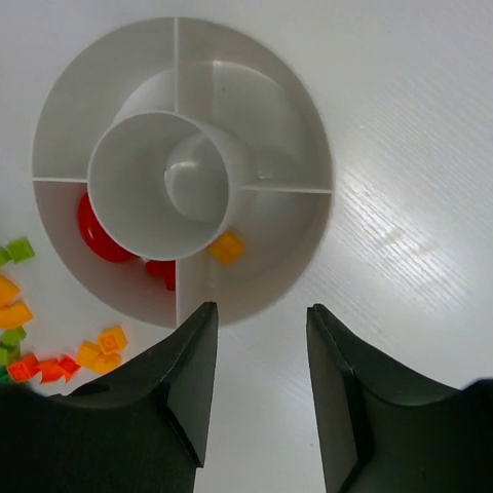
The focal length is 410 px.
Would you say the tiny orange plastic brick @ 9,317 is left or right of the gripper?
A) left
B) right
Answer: A) left
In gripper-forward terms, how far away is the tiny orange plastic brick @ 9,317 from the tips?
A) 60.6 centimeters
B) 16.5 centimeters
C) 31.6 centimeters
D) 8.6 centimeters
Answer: D) 8.6 centimeters
